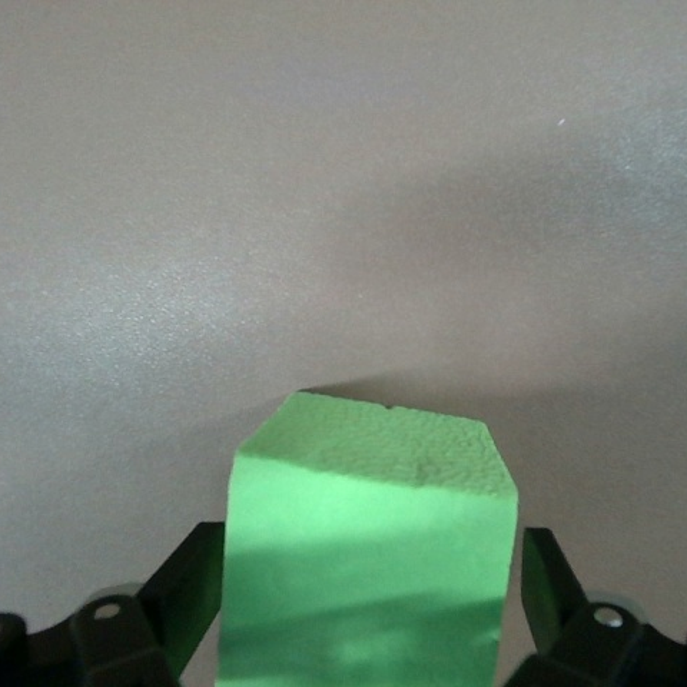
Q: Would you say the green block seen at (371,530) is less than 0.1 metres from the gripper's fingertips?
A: Yep
